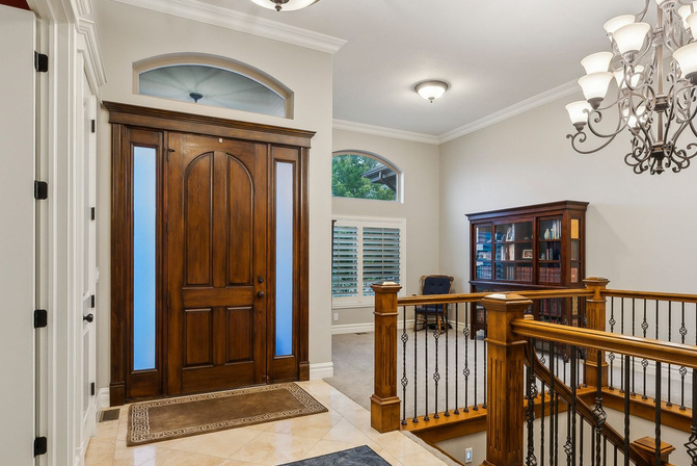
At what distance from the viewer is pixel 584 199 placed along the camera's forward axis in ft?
18.1

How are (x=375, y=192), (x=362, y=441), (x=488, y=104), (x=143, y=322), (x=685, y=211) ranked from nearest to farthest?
(x=362, y=441), (x=143, y=322), (x=685, y=211), (x=488, y=104), (x=375, y=192)

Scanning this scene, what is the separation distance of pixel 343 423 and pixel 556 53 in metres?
4.40

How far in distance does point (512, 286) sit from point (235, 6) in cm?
464

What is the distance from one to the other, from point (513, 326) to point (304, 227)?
2.62 metres

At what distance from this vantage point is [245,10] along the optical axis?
4.08 meters

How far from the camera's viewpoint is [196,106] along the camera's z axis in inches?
157

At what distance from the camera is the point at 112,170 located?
3.69 m

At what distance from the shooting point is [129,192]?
12.2ft

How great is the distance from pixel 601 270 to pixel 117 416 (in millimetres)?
5315

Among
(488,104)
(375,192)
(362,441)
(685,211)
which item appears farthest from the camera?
(375,192)

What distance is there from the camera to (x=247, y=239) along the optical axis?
13.5 feet

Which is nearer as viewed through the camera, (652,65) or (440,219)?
(652,65)

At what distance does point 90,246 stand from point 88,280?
0.28 meters

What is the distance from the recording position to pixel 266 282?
4.17 metres

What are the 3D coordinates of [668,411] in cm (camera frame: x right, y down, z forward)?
(266, 148, 350)

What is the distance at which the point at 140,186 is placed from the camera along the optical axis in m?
3.79

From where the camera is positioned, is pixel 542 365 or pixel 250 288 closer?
pixel 542 365

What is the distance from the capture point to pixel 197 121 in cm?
398

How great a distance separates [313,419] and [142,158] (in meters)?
2.57

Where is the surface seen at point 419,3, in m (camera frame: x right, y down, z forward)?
(0.63, -1.99, 3.97)

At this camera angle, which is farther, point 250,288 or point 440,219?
point 440,219

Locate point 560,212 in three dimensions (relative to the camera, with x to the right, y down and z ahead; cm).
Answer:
(265, -24, 544)
